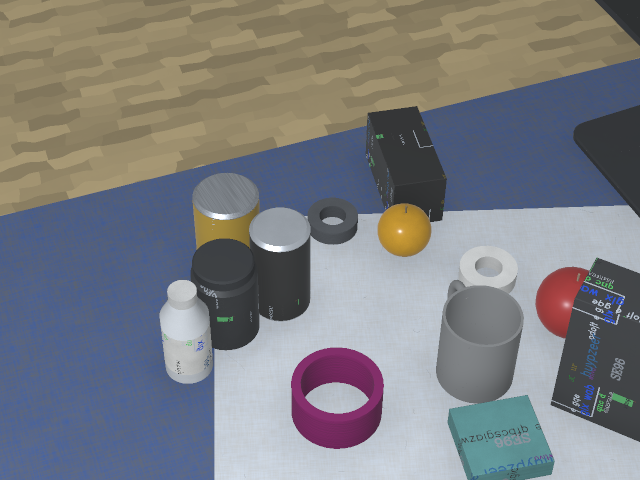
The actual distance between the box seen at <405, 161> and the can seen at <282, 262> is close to 0.8ft.
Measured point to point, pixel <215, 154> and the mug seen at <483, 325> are 4.7ft apart.
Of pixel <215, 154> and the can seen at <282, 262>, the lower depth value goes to the can seen at <282, 262>.
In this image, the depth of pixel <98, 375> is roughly 4.7ft.
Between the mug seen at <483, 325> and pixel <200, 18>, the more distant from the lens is pixel <200, 18>.
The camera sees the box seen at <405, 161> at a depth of 5.1ft.
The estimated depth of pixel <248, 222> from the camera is 4.8ft.
